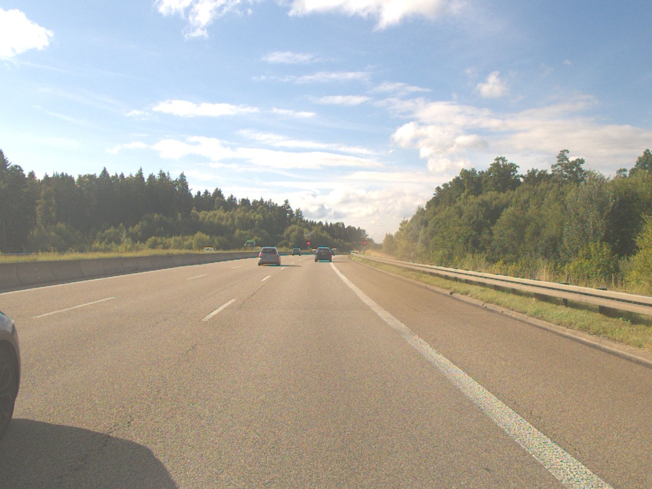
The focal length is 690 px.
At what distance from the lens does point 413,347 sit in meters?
10.8

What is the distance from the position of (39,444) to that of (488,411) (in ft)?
13.0

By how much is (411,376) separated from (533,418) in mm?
2154

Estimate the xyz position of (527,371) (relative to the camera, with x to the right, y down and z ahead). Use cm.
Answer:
(257, 155, 883)

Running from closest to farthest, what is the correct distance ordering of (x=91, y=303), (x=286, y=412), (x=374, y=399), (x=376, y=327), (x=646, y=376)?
(x=286, y=412) < (x=374, y=399) < (x=646, y=376) < (x=376, y=327) < (x=91, y=303)

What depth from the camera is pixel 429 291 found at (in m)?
25.5

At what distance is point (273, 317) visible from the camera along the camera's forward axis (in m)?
15.0

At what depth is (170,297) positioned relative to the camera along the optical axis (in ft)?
67.6

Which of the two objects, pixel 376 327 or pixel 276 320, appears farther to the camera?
pixel 276 320

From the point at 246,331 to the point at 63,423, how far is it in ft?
22.0

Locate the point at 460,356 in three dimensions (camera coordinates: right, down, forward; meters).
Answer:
(1.94, 1.54, 9.99)

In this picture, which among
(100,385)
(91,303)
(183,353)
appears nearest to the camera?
(100,385)

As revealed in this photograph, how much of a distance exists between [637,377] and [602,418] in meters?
2.53

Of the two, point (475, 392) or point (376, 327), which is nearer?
point (475, 392)

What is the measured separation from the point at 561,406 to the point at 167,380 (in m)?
4.24

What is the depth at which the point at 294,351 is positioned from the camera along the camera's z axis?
10168 millimetres

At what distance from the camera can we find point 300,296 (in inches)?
866

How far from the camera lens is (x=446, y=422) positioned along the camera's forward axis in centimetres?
616

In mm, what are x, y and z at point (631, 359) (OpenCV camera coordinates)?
(4515, 1617, 10245)

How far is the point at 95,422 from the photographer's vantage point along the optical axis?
5854 mm

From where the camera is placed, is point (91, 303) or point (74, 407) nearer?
point (74, 407)

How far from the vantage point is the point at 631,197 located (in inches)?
2585

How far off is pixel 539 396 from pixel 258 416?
10.1ft
